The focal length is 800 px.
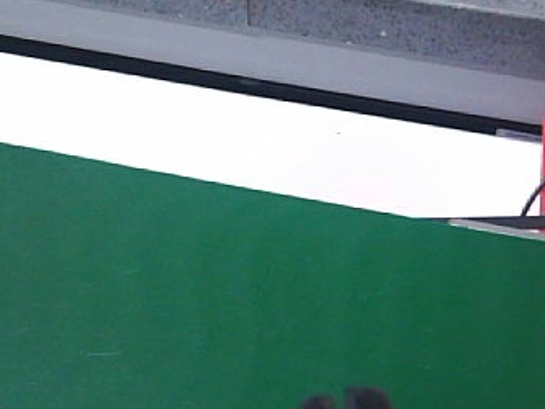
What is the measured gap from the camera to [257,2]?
0.521 metres

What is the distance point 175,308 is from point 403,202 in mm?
196

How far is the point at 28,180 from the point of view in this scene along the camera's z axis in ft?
1.358

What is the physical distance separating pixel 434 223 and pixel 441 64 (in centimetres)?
18.0

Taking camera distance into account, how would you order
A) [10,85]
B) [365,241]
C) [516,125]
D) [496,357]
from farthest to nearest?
[10,85]
[516,125]
[365,241]
[496,357]

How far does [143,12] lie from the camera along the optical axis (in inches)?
21.79

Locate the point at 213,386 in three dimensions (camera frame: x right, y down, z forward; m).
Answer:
(-0.023, 0.073, 0.323)

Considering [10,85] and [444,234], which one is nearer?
[444,234]

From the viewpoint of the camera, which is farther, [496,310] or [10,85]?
[10,85]

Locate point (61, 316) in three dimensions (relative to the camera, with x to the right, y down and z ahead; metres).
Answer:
(-0.090, 0.048, 0.351)

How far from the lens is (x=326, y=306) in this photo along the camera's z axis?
35.1 cm

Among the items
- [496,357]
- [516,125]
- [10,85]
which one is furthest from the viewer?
[10,85]

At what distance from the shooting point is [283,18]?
0.522 m

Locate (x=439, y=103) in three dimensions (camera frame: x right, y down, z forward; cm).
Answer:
(11.5, -6.9, 55.2)

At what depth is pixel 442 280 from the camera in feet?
1.177

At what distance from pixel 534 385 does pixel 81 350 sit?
0.186 metres

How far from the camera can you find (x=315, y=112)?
568mm

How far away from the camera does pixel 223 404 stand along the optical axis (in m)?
0.316

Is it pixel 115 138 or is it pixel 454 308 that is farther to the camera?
pixel 115 138

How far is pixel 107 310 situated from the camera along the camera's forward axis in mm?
353

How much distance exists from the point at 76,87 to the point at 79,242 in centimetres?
24.2

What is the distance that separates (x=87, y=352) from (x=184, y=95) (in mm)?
286
